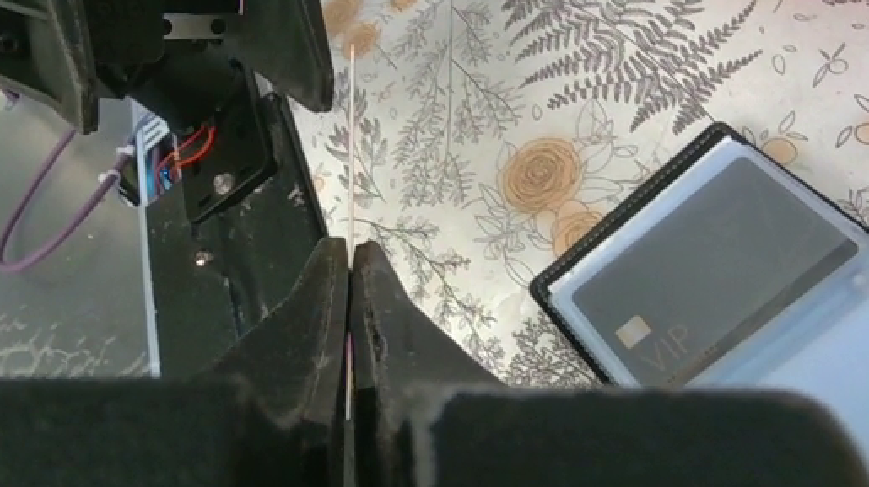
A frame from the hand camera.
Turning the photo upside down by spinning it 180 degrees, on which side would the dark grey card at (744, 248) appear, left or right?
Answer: left
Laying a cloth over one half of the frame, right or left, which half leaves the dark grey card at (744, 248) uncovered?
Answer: left
